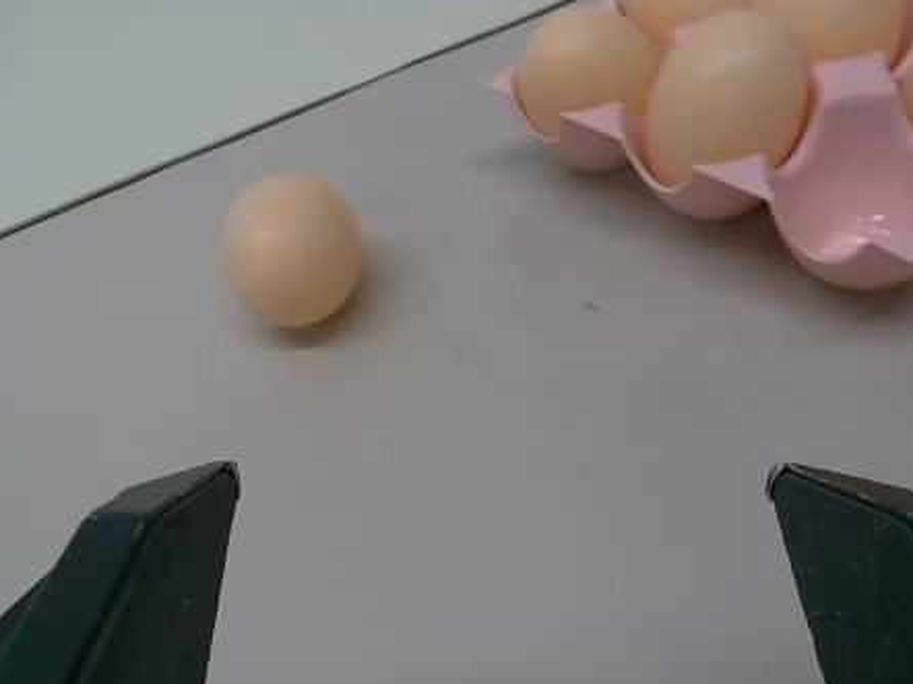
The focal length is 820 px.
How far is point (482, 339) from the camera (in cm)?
21.1
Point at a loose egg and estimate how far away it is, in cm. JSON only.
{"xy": [292, 251], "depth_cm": 20.6}
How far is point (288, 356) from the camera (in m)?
0.221
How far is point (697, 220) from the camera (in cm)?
22.5
